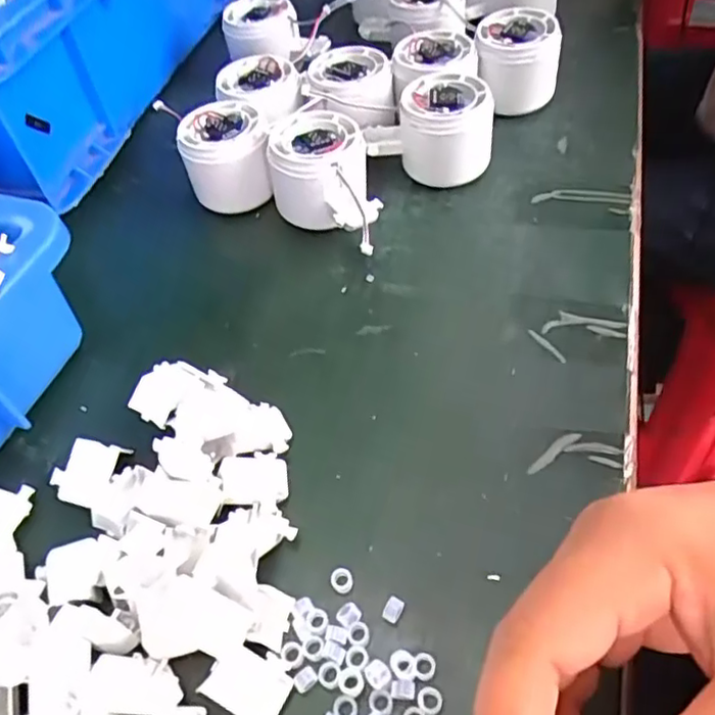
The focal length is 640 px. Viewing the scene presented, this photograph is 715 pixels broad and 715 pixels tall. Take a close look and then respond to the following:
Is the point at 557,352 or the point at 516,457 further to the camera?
the point at 557,352

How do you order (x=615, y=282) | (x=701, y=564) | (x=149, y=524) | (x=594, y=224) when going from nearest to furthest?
1. (x=701, y=564)
2. (x=149, y=524)
3. (x=615, y=282)
4. (x=594, y=224)

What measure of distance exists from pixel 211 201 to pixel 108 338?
0.115 meters

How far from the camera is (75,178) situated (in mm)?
433

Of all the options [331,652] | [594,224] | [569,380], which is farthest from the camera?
[594,224]

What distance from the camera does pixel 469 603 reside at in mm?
257

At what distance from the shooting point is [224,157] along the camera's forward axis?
38.9 centimetres

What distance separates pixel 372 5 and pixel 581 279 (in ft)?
0.974

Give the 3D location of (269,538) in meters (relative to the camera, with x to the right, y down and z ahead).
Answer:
(-0.038, 0.077, 0.275)

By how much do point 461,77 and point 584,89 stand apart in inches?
5.32

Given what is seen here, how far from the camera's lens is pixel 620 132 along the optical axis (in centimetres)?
44.2

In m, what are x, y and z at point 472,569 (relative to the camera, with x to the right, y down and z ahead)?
(0.047, 0.087, 0.265)

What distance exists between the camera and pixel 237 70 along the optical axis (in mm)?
444

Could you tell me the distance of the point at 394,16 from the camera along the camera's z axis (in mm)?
486

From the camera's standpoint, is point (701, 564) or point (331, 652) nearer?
point (701, 564)

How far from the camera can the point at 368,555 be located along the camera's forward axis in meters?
0.273

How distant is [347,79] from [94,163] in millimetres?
186

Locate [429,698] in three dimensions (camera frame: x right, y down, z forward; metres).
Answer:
(0.026, 0.124, 0.235)

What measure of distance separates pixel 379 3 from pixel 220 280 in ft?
0.881

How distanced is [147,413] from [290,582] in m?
0.110

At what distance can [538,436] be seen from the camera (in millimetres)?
298

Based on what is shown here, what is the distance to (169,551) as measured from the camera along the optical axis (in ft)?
0.887

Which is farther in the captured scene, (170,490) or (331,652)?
(170,490)
